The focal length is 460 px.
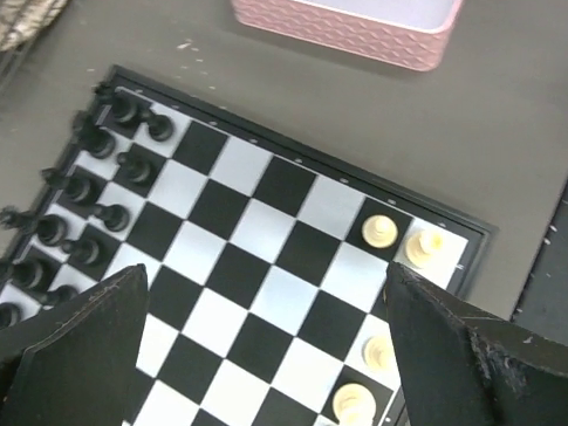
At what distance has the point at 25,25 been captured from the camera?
1.253 ft

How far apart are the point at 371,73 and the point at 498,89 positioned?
0.301 ft

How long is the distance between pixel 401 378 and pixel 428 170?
22.9 cm

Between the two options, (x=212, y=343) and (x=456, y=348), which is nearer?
(x=456, y=348)

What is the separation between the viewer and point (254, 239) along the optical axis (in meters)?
0.319

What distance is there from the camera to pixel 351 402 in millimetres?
278

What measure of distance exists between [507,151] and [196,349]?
258 mm

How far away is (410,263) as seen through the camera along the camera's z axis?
11.88 inches

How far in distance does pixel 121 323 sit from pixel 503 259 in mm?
273

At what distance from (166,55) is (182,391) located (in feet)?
0.886

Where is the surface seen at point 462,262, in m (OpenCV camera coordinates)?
(0.114, 0.032, 0.298)

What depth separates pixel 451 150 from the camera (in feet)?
1.099

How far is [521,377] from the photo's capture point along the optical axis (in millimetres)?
69

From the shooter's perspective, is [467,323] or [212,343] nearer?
[467,323]

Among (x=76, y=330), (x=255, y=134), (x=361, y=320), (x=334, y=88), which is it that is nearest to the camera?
(x=76, y=330)

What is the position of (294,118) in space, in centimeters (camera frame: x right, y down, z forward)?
(0.8, -7.3, 35.7)

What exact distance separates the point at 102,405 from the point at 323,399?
0.689ft

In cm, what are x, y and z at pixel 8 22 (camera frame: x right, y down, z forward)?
(-23.1, -16.0, 37.0)

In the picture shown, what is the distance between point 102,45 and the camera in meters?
0.399

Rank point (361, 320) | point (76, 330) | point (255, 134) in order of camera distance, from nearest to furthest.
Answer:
point (76, 330)
point (361, 320)
point (255, 134)

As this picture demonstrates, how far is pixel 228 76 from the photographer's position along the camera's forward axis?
373 mm

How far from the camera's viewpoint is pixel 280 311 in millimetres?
306

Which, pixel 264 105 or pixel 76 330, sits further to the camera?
pixel 264 105
